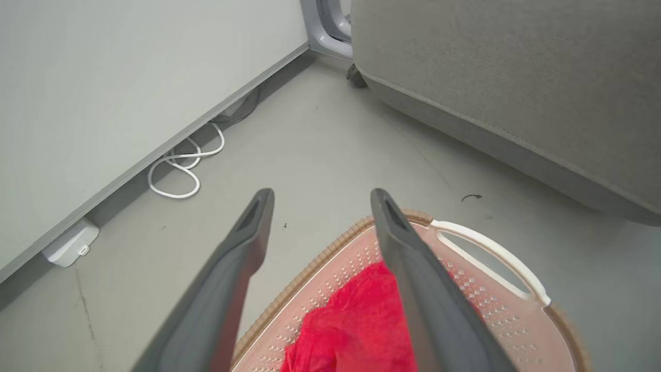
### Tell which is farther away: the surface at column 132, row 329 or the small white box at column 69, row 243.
the small white box at column 69, row 243

